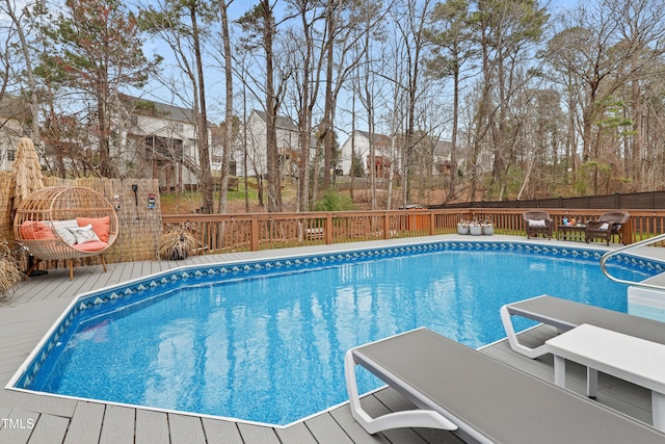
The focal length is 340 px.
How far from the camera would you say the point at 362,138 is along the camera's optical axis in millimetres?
27141

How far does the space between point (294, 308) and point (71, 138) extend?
10.6 metres

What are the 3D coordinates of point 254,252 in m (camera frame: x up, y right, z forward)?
(-0.70, -1.82, 7.83)

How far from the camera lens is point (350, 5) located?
38.4 feet

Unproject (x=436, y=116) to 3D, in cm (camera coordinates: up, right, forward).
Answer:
(517, 514, 1659)

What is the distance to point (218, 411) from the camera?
237 cm

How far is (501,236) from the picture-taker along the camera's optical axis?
10266mm

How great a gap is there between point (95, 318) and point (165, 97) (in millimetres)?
9538

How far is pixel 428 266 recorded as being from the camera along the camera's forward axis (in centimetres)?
730

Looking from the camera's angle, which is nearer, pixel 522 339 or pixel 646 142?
pixel 522 339

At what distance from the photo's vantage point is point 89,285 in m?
4.79

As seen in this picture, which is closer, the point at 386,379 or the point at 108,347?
the point at 386,379

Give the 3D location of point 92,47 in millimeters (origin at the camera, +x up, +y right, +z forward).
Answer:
(5203, -7139, 10039)

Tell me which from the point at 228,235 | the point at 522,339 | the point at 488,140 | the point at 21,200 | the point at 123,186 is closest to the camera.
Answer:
the point at 522,339

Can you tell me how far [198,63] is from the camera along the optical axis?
37.6ft

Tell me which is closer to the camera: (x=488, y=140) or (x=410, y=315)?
(x=410, y=315)

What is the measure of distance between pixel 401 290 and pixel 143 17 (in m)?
11.3

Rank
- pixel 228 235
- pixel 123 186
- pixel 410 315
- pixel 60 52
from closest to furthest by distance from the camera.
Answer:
pixel 410 315
pixel 123 186
pixel 228 235
pixel 60 52

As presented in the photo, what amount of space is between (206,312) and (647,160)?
17.6 metres

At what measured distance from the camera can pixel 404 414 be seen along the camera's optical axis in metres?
1.56

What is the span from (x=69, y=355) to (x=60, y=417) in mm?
1718

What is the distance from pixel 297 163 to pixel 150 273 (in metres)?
10.3

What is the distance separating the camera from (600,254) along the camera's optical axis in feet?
24.6
